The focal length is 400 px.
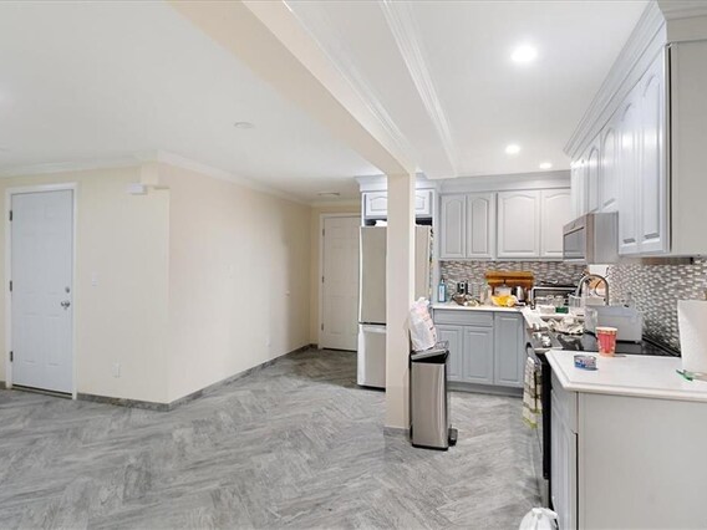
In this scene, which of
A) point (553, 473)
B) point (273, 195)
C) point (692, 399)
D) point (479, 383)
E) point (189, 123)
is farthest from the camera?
point (273, 195)

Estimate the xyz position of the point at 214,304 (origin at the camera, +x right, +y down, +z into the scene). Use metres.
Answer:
(-1.51, 0.43, 4.38)

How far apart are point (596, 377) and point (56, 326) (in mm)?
4844

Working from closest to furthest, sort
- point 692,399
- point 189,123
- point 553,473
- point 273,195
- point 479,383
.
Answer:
point 692,399 → point 553,473 → point 189,123 → point 479,383 → point 273,195

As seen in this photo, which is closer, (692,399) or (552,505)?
(692,399)

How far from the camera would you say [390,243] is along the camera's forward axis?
10.9ft

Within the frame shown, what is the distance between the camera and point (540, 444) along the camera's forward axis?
88.6 inches

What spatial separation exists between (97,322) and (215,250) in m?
1.31

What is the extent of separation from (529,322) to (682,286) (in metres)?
1.39

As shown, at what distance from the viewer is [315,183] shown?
4920mm

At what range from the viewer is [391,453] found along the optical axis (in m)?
2.89

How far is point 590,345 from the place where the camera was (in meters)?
2.26

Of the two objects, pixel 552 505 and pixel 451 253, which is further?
pixel 451 253

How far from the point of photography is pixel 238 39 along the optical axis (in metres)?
1.34

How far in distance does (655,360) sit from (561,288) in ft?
8.53

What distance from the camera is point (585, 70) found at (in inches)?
79.3

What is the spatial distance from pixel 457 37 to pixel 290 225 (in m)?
4.39

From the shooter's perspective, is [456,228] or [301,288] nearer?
[456,228]

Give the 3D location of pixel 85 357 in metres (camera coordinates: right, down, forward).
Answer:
(-2.67, 0.92, 4.07)

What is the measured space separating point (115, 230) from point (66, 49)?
91.7 inches

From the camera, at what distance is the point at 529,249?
14.4ft

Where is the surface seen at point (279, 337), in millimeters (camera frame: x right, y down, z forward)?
(-1040, 1028, 5639)

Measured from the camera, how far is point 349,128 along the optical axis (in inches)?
85.9
